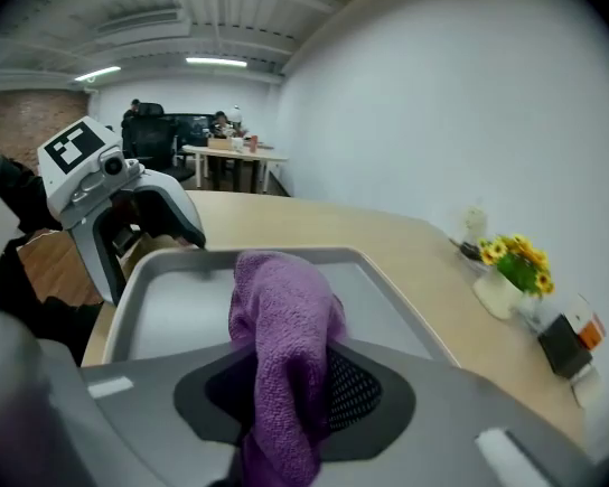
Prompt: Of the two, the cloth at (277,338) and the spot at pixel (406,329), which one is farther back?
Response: The spot at pixel (406,329)

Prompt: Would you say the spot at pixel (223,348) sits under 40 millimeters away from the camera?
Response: No

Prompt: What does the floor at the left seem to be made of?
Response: Wood

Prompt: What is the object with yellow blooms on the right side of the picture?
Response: It is a bunch of yellow flowers in a white pot.

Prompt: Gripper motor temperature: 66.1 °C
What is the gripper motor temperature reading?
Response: 66.1 °C

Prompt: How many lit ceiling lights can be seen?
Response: Two

